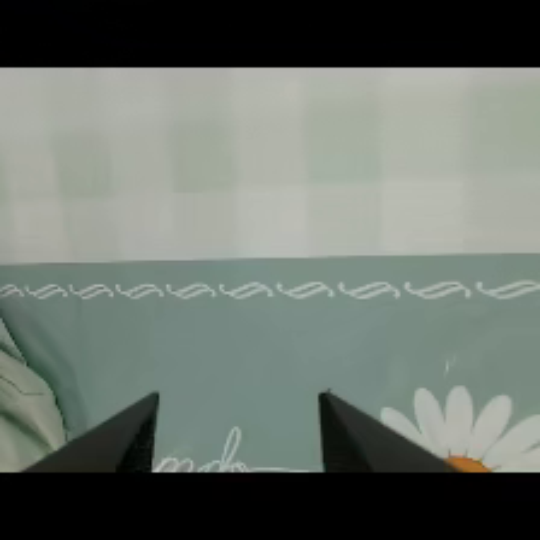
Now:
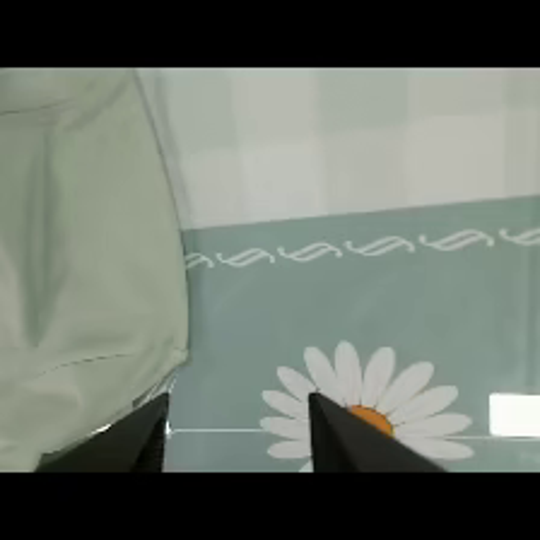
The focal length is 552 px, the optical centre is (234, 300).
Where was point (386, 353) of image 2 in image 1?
[503, 401]
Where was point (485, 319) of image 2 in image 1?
out of view
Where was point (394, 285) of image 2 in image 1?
[521, 328]
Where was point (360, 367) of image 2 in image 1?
[472, 416]
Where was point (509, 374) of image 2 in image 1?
out of view
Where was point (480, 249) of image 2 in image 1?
out of view
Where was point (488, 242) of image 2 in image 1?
out of view
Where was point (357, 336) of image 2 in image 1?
[473, 380]
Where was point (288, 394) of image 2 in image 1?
hidden
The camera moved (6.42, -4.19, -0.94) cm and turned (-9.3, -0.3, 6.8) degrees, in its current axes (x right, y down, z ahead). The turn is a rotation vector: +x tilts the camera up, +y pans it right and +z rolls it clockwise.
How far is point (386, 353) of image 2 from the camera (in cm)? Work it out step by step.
Same point in image 1: (503, 401)
Lens distortion: small
Corrected for the turn = (503, 401) rotated by (9.3, 0.3, -6.8) degrees = (508, 278)
Shift in x = 508 - 386 = 122 px
Pixels from centre = 508 - 234 = 274 px
Depth = (focal length × move right - pixels from centre × move ahead) / shift = (552 × 6.42 - 274 × (-0.94)) / 122 = (3543.84 - (-257.56)) / 122 = 3801.4 / 122 = 31.2 cm
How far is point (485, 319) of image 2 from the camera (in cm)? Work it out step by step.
Same point in image 1: out of view, so can't triangulate
Depth ≈ 29.2 cm
